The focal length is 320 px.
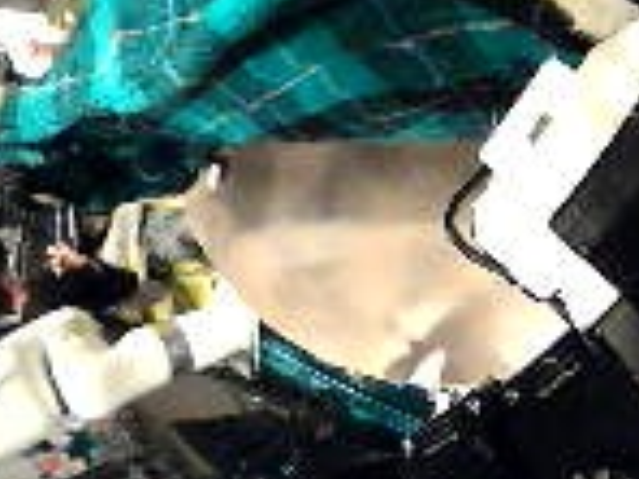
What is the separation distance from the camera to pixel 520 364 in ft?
0.828

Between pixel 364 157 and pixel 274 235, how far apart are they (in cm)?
16.6

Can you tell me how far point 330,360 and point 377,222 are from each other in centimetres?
18.8

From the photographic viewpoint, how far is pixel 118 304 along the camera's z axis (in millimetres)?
1461

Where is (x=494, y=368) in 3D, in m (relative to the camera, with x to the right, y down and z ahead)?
(0.157, 0.126, 0.269)

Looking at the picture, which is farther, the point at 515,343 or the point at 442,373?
the point at 442,373

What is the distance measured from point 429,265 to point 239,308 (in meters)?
0.392

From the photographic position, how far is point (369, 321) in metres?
0.350

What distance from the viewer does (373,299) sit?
34.2cm

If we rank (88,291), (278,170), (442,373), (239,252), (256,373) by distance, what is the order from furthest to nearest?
(88,291) > (256,373) > (239,252) > (278,170) > (442,373)

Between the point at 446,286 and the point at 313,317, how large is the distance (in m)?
0.177

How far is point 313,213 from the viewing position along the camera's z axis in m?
0.377

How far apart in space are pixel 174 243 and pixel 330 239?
1.384 meters

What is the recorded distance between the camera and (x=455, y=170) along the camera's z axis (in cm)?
26.4

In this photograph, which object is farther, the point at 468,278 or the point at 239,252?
the point at 239,252

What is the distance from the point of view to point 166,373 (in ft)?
1.542

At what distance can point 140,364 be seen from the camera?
447mm

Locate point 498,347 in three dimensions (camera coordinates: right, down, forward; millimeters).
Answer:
(158, 103, 263)

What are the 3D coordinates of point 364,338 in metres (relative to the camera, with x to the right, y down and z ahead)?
(0.048, 0.112, 0.358)

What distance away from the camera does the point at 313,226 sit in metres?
0.380

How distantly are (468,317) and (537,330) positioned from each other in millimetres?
63

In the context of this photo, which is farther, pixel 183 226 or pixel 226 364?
pixel 183 226

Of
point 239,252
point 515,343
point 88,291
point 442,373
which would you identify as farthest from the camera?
point 88,291
